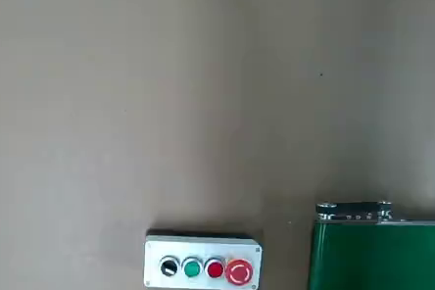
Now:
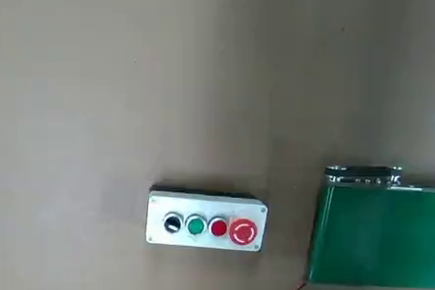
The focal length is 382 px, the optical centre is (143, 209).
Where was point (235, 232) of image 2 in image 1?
[231, 273]
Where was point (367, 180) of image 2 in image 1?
[358, 216]
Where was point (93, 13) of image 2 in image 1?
[85, 71]
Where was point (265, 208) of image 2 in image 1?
[259, 248]
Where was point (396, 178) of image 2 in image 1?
[387, 213]
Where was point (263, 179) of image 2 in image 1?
[256, 219]
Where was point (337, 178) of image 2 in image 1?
[328, 216]
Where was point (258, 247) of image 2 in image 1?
[255, 287]
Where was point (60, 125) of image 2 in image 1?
[57, 176]
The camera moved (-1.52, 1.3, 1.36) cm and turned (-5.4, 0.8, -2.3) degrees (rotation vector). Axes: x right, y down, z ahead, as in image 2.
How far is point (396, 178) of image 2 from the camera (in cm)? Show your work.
Match in image 1: (387, 213)
Lens distortion: small
Corrected for the turn = (387, 213) rotated by (5.4, -0.8, 2.3) degrees = (380, 187)
Disparity in x = 380 - 396 = -16 px
Pixels from centre = 380 - 143 = 237 px
Depth = (focal length * move right - pixels from centre * move ahead) / disparity = (382 * (-1.52) - 237 * 1.36) / (-16) = (-580.64 - 322.32) / (-16) = -902.96 / (-16) = 56.4 cm
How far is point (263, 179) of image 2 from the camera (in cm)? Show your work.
Match in image 1: (256, 219)
Lens distortion: small
Corrected for the turn = (256, 219) rotated by (5.4, -0.8, 2.3) degrees = (251, 187)
Disparity in x = 251 - 263 = -12 px
Pixels from centre = 251 - 143 = 108 px
Depth = (focal length * move right - pixels from centre * move ahead) / disparity = (382 * (-1.52) - 108 * 1.36) / (-12) = (-580.64 - 146.88) / (-12) = -727.52 / (-12) = 60.6 cm
